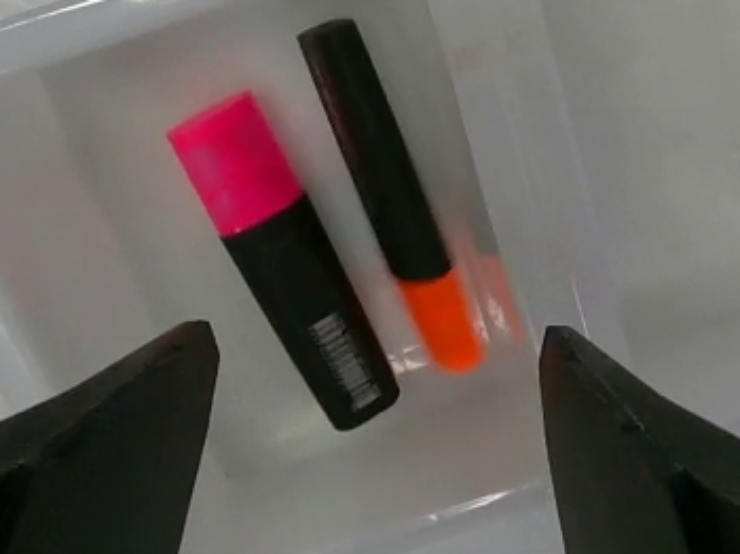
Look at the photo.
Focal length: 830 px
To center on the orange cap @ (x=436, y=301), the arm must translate right.
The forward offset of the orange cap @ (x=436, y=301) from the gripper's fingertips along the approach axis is 63 mm.
